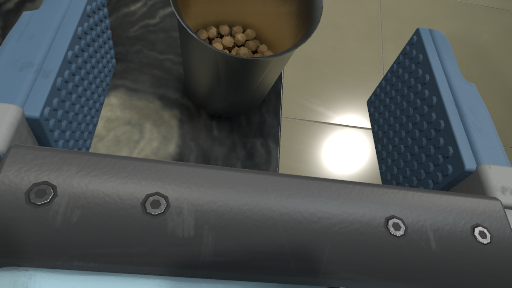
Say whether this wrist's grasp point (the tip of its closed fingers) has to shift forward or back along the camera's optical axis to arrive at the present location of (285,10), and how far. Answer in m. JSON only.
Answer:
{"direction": "forward", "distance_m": 0.090}

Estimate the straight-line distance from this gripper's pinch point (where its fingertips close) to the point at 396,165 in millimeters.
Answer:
60

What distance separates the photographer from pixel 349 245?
6.6 centimetres

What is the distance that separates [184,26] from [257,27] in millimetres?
91

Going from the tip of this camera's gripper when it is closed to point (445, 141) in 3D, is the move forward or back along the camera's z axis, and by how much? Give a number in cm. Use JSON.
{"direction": "back", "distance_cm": 2.8}

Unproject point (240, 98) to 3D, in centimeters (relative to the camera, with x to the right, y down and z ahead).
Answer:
(-0.9, -2.6, 22.1)

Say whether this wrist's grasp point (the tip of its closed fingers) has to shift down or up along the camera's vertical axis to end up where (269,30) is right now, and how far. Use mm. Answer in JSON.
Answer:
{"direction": "up", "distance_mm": 39}

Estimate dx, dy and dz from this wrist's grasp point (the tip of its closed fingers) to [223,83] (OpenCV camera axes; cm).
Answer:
(-1.8, 0.1, 7.4)

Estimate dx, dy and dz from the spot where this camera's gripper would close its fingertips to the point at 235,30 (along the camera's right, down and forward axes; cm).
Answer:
(-1.4, -4.1, 12.0)

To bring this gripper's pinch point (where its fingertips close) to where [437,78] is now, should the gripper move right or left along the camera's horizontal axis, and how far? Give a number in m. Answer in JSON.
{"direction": "right", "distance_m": 0.051}

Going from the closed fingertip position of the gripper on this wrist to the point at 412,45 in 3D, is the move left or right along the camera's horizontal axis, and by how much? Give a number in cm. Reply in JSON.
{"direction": "right", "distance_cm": 4.9}

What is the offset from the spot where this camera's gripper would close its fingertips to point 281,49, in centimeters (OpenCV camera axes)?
(1.5, -2.6, 10.7)

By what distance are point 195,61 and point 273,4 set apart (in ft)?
0.21

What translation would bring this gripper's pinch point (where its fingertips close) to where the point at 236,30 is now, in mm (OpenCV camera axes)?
(-13, -41, 120)

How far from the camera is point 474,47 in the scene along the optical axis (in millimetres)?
1459

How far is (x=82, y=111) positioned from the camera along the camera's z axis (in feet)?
0.34

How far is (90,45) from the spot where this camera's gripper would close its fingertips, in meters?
0.05

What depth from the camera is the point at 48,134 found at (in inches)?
3.22

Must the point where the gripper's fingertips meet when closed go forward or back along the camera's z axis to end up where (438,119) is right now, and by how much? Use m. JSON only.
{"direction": "back", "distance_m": 0.024}

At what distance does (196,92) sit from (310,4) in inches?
3.37
